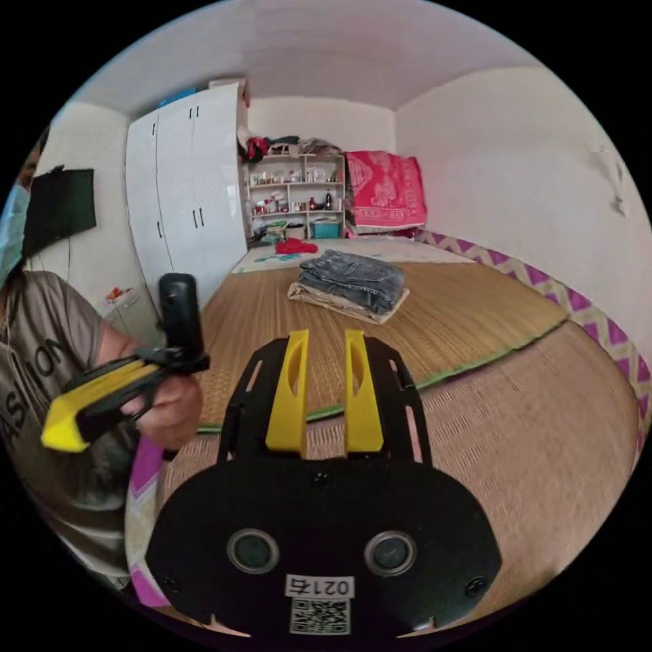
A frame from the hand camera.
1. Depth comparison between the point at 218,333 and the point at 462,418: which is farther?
The point at 218,333.
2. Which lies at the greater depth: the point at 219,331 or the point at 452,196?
The point at 452,196.
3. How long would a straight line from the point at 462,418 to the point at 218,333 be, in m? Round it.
0.8m.
